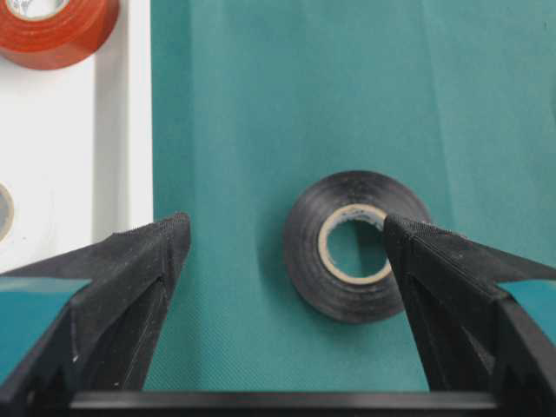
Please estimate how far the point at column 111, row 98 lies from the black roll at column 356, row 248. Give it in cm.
about 15.2 cm

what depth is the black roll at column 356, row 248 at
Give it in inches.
about 10.7 in

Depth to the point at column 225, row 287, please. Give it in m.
about 0.267 m

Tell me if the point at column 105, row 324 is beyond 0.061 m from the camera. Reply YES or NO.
YES

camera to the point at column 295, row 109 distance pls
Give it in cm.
about 29.3 cm

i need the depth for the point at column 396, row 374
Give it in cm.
about 25.3 cm

